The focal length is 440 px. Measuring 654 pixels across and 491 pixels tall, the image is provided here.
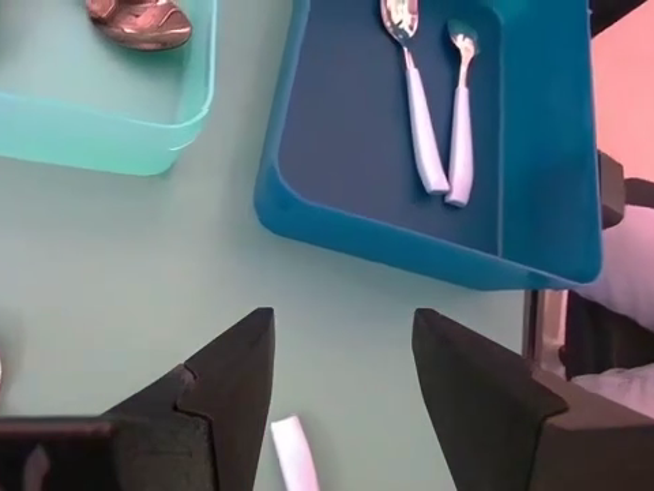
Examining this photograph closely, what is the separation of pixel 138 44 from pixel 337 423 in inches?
8.67

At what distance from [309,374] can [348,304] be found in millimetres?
44

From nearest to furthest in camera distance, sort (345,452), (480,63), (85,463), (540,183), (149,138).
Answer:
(85,463) < (149,138) < (345,452) < (540,183) < (480,63)

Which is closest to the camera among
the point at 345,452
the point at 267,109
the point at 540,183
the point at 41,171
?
the point at 41,171

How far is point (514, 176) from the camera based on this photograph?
12.21 inches

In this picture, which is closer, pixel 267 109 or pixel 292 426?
pixel 292 426

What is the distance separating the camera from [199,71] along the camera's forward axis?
0.20m

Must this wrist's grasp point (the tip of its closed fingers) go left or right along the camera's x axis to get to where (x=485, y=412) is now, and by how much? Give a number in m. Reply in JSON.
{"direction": "right", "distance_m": 0.022}

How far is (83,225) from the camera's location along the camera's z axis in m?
0.20

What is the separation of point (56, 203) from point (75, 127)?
5.0cm

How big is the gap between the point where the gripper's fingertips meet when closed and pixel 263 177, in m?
0.11

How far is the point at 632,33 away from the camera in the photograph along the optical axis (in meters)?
1.95

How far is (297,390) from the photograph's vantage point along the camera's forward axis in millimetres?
225

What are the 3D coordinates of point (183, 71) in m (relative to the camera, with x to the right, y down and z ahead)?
(-0.079, -0.095, 0.238)

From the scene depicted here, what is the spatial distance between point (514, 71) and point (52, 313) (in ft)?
1.12

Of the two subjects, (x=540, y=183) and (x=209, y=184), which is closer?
(x=209, y=184)

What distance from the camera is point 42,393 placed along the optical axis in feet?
0.59

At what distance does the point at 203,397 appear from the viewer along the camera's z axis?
0.204 ft

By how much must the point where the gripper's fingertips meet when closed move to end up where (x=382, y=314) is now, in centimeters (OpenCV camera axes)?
(2.7, 1.9, 14.5)

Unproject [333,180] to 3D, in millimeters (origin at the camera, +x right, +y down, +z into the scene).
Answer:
(3, -38, 263)

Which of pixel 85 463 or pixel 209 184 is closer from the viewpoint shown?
pixel 85 463

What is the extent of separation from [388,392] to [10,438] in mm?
230

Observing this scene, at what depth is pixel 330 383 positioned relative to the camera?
0.23 metres

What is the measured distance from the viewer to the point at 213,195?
0.23 meters

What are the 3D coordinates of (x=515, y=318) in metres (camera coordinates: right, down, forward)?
(0.122, 0.048, 0.292)

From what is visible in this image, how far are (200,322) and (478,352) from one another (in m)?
0.16

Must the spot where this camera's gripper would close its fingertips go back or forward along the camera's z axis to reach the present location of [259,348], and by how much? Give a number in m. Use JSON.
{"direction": "back", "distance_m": 0.025}
